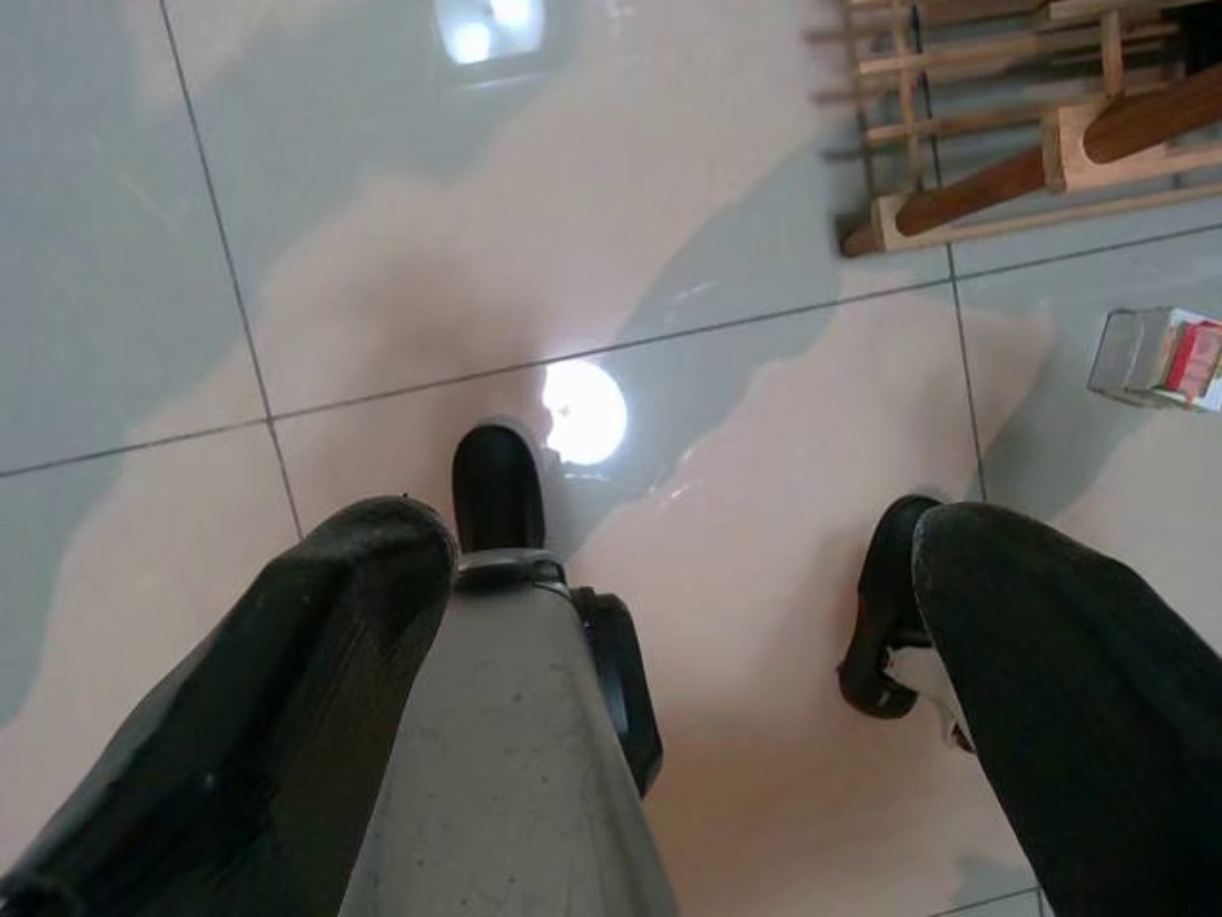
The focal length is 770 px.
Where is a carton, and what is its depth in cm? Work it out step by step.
Location: (1154, 356)
Endpoints: (1153, 403), (1162, 306)
Size in pixels = sqrt((1162 - 1153)^2 + (403 - 306)^2) = 97 px
Physical size ≈ 8.1 cm
Depth = focal length * physical size / size in pixels = 770 * 8.1 / 97 = 64.3 cm
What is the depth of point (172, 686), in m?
0.061
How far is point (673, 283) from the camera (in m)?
0.654
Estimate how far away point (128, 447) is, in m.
0.631
